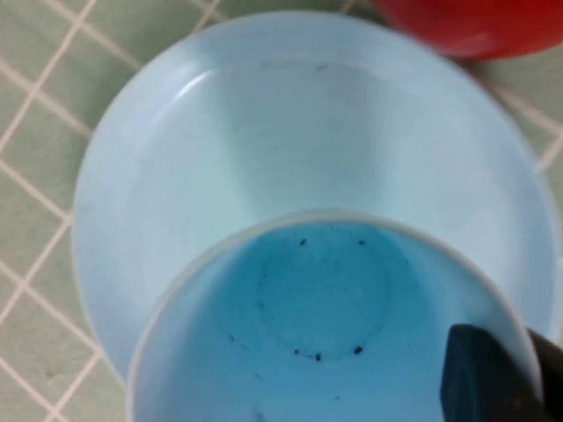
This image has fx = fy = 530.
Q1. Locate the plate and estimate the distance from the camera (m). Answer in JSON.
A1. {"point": [265, 132], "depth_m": 0.258}

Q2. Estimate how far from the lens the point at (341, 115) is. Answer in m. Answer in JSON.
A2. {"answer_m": 0.252}

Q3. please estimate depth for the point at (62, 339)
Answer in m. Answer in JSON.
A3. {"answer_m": 0.282}

